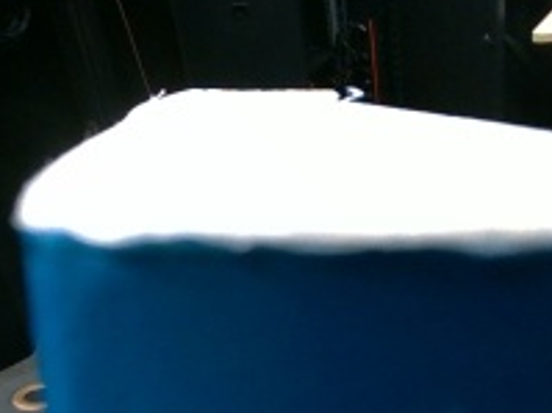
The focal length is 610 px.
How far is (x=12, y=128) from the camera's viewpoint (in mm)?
1407

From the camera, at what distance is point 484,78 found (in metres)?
1.627

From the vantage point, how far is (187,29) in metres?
1.571

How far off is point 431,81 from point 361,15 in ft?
1.243

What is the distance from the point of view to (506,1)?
1530 millimetres

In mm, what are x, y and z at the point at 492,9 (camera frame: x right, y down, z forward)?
(509, -467, 1552)

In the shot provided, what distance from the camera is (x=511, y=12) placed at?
1.556 metres

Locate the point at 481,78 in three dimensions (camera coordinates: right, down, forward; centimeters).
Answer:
(51.3, -32.0, 163.3)

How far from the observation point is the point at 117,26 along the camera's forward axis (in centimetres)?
148.0

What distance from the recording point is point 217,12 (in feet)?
5.031

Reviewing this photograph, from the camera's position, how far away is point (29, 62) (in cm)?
140.8

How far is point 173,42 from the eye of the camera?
1.619 m

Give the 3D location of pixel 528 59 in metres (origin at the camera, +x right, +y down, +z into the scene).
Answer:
(0.628, -0.367, 1.640)
